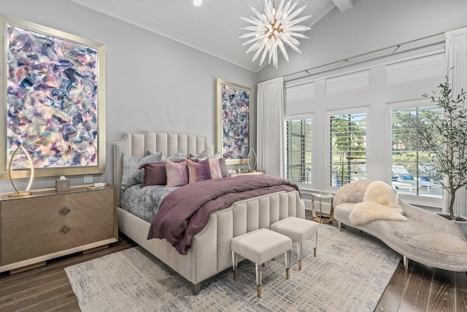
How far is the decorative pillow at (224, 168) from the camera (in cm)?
389.5
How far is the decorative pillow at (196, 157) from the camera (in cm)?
428.9
